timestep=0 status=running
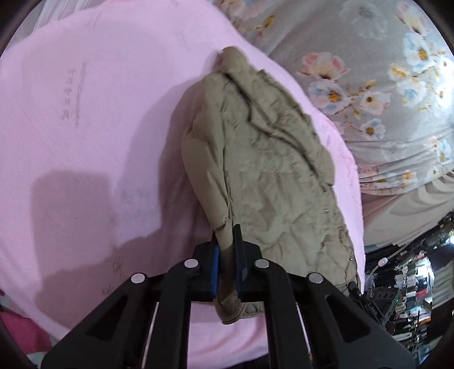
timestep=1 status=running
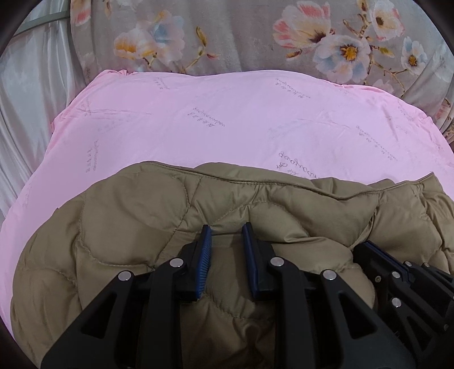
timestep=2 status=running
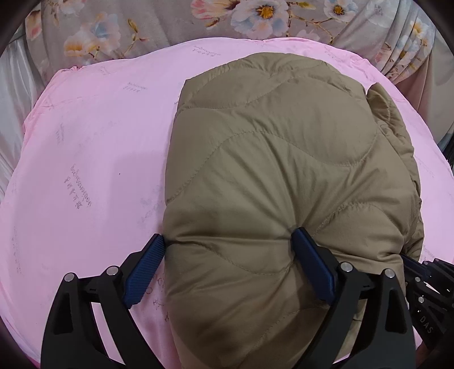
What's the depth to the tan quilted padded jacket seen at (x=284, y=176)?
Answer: 10.1cm
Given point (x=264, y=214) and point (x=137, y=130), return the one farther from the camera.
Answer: point (x=137, y=130)
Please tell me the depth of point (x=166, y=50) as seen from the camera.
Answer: 43.5cm
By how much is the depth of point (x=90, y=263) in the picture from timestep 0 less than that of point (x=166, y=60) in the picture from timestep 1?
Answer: 33.8cm
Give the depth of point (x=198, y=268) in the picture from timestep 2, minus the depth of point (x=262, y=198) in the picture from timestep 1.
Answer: -4.7cm
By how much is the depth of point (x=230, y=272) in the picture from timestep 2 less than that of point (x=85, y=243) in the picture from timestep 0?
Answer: 2.8cm
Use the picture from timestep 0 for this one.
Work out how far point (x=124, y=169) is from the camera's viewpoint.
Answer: 16.3cm
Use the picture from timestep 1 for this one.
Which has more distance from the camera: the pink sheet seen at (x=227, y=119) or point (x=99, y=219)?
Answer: the pink sheet seen at (x=227, y=119)
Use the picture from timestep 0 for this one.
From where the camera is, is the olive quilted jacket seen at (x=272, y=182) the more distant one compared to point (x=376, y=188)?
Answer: no
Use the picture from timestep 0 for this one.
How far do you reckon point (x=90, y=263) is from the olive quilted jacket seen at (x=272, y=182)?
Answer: 24.8cm
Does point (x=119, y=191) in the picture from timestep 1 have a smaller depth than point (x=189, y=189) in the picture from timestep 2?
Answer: no
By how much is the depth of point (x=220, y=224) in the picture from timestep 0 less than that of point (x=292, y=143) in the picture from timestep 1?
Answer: 13.1cm
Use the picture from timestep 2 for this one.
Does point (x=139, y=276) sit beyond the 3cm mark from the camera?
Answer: yes
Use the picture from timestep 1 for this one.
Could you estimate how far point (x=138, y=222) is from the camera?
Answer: 11.9cm
